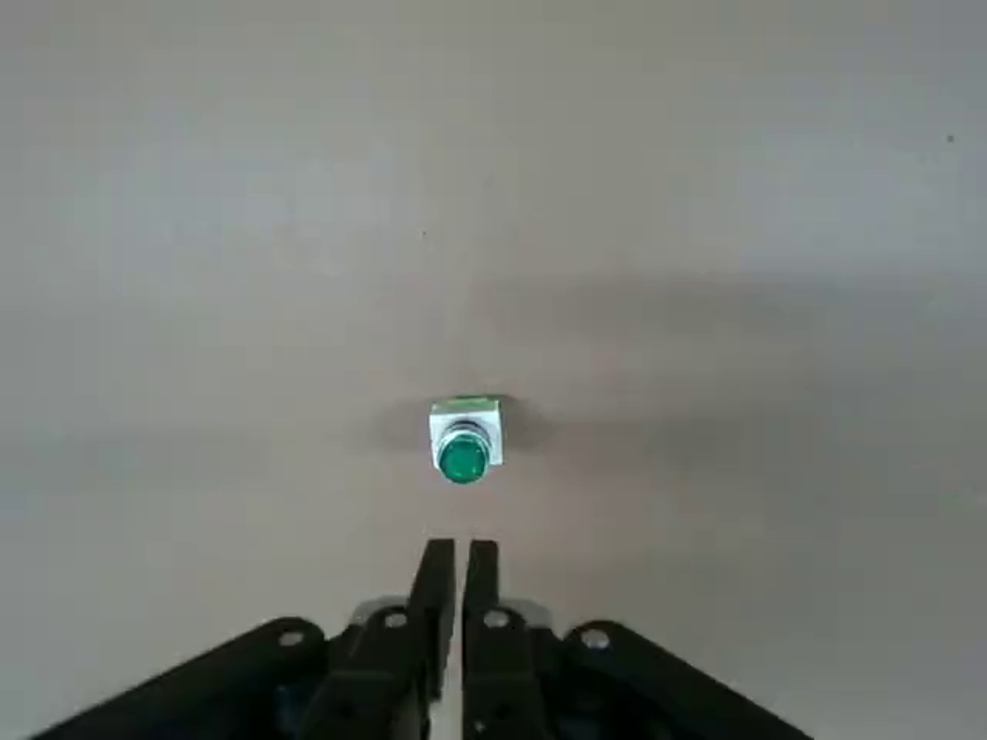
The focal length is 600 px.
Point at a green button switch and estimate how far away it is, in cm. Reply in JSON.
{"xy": [464, 454], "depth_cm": 28.6}
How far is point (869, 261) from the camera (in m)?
0.34
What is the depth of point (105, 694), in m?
0.39
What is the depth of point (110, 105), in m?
0.32
